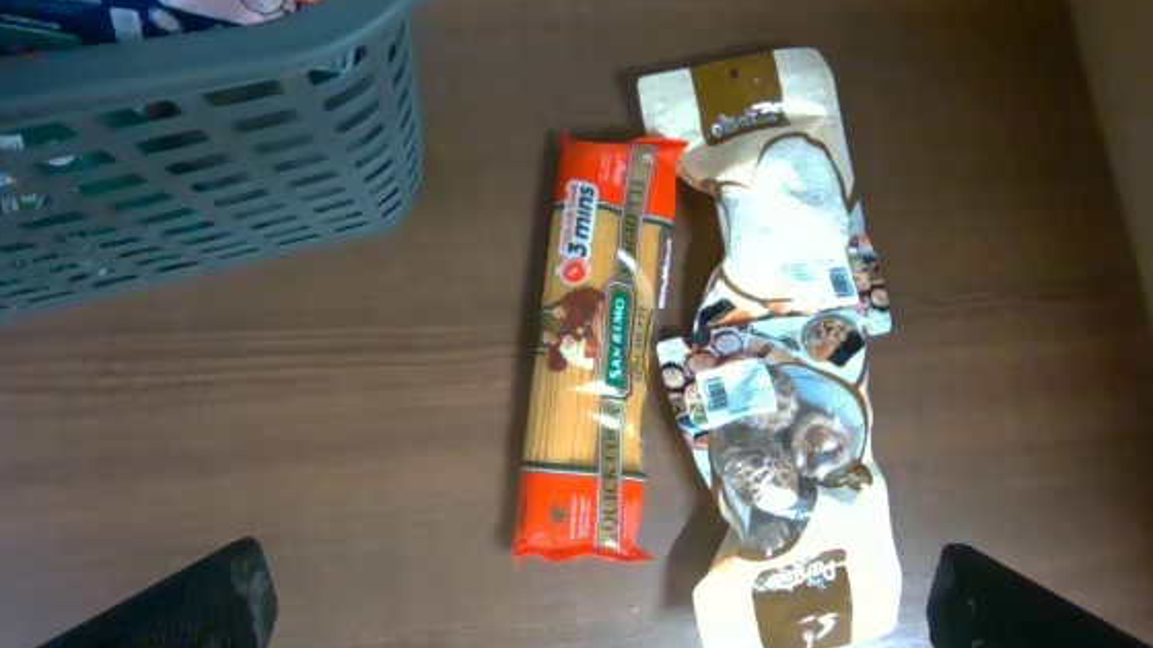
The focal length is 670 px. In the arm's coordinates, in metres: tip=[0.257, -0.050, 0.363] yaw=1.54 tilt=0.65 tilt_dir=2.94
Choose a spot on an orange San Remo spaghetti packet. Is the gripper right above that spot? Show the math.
Orange San Remo spaghetti packet: at (583, 478)
Spot straight below the gripper: (536, 498)
Error right in the picture ~ 0.030 m
Error up in the picture ~ 0.014 m
Picture right, in the arm's axes = (cos(yaw), sin(yaw)) = (cos(1.54), sin(1.54)) = (0.031, 1.000)
Picture up, in the arm's axes = (-sin(yaw), cos(yaw)) = (-1.000, 0.031)
Move = error right * picture right + error up * picture up = 0.030 * (0.031, 1.000) + 0.014 * (-1.000, 0.031) = (-0.013, 0.030) m
Target = tip + move = (0.257, -0.050) + (-0.013, 0.030) = (0.244, -0.020) m
Length of the move = sqrt((-0.013)**2 + 0.030**2) = 0.033 m
Lined up (within 0.02 m)? 0.033 >= 0.02, so no
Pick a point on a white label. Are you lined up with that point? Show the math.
White label: at (736, 385)
Spot straight below the gripper: (536, 498)
Error right in the picture ~ 0.136 m
Error up in the picture ~ 0.077 m
Picture right, in the arm's axes = (cos(yaw), sin(yaw)) = (cos(1.54), sin(1.54)) = (0.031, 1.000)
Picture up, in the arm's axes = (-sin(yaw), cos(yaw)) = (-1.000, 0.031)
Move = error right * picture right + error up * picture up = 0.136 * (0.031, 1.000) + 0.077 * (-1.000, 0.031) = (-0.073, 0.138) m
Target = tip + move = (0.257, -0.050) + (-0.073, 0.138) = (0.184, 0.088) m
Length of the move = sqrt((-0.073)**2 + 0.138**2) = 0.156 m
Lined up (within 0.02 m)? 0.156 >= 0.02, so no
